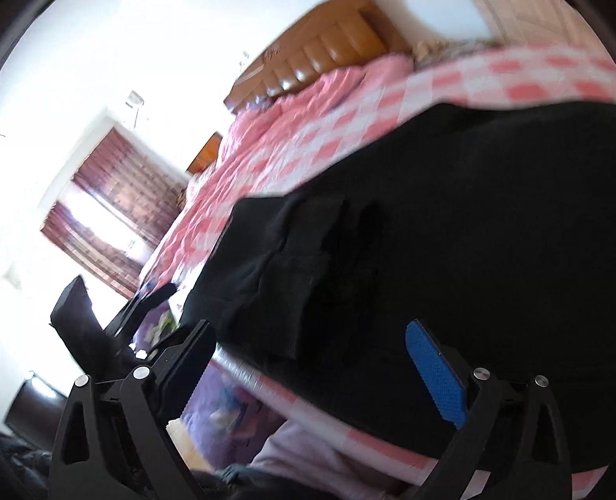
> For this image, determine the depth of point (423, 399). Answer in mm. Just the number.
109
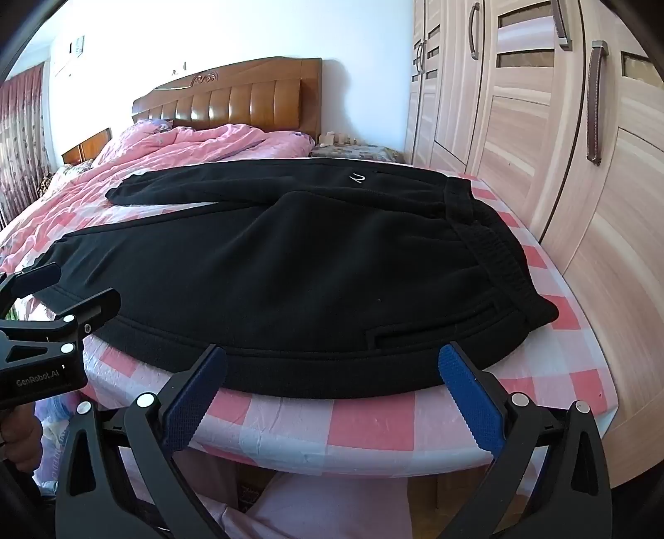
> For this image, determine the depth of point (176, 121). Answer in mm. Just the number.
1454
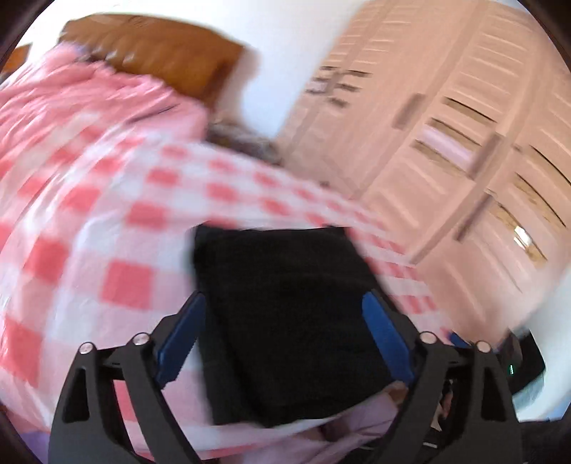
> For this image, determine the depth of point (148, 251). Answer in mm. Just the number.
226
